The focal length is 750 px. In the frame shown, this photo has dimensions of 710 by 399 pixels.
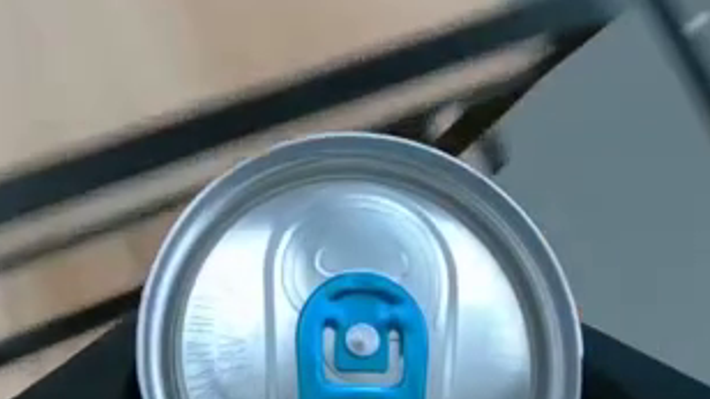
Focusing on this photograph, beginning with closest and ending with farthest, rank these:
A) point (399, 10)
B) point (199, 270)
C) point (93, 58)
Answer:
point (199, 270)
point (93, 58)
point (399, 10)

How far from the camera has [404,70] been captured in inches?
7.06

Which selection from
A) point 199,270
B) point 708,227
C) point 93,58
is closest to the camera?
point 199,270

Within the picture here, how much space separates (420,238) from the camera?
9.2 cm

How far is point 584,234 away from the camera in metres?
1.35

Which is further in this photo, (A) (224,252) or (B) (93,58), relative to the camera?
(B) (93,58)

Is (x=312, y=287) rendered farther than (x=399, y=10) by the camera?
No

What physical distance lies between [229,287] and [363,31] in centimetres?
14.4

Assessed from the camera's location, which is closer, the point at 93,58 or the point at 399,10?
the point at 93,58

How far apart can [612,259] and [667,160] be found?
232 millimetres

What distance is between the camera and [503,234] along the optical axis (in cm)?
9.2

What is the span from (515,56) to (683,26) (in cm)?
148.4

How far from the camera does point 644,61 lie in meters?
1.48

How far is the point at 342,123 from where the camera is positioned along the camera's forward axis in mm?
206

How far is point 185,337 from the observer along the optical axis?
0.09m

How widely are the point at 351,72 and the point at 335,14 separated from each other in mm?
49

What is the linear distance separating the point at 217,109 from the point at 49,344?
0.625 feet

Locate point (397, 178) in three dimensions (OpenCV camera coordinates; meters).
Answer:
(0.005, -0.003, 0.093)

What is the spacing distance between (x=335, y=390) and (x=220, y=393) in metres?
0.01

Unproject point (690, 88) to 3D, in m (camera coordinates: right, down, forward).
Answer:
(0.629, -0.209, 1.489)

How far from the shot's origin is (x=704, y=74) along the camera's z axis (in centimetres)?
150.5

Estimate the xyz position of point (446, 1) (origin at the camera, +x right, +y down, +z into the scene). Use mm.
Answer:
(26, -59, 229)

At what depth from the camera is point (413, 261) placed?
9.1cm
